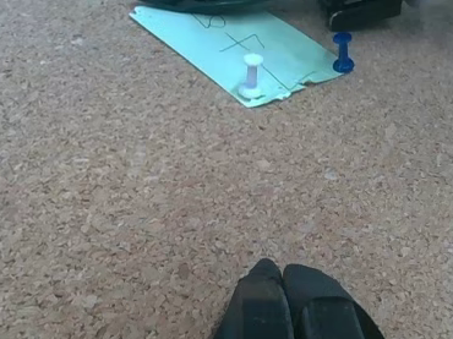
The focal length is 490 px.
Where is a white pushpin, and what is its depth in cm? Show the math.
Location: (250, 91)
Edge pixels: (250, 54), (250, 98)
Size in pixels = 98 − 54 = 44 px
True size ≈ 1.4 cm
Distance from the camera = focal length × true size ÷ size in pixels = 490 × 1.4 ÷ 44 = 15.6 cm
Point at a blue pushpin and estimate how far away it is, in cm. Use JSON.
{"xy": [343, 65], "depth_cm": 17.2}
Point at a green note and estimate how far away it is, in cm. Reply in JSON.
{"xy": [214, 42], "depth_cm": 17.6}
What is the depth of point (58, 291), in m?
0.102
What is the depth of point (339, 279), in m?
0.113
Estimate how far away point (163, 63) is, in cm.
16.4
